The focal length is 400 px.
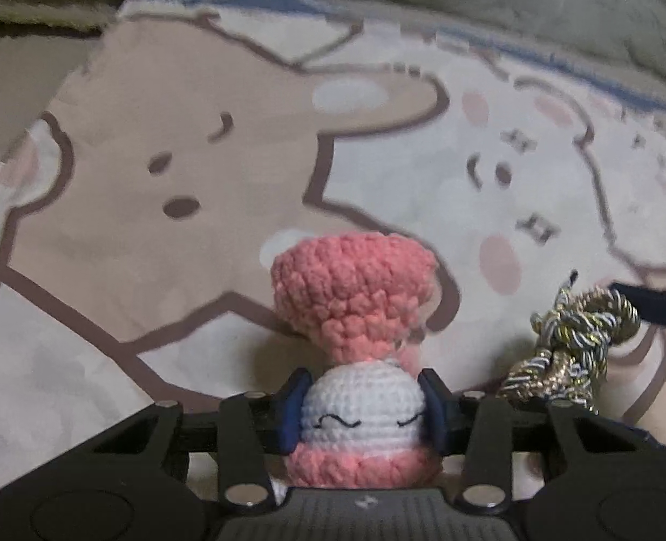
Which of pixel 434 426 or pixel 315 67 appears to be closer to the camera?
pixel 434 426

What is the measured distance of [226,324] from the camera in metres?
0.206

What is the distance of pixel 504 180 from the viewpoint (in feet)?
0.937

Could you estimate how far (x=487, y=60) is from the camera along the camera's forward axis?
37.6 cm

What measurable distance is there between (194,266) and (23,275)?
118 millimetres

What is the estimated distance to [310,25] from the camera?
362mm

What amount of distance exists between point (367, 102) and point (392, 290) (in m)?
0.238

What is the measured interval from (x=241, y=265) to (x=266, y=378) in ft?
0.226

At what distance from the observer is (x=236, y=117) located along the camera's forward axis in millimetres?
296

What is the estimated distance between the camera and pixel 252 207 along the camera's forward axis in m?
0.251

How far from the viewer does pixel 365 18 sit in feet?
1.259

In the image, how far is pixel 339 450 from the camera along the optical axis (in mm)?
105

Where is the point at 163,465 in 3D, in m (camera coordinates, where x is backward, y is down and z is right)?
(-0.070, 0.039, -0.035)

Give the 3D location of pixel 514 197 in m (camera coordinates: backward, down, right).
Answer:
(-0.278, -0.056, 0.135)

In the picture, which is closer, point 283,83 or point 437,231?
point 437,231

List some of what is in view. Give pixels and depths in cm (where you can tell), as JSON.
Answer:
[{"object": "cord", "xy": [574, 341]}, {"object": "cartoon blanket", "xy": [204, 193], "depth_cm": 25.4}]

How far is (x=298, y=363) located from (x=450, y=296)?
0.318ft
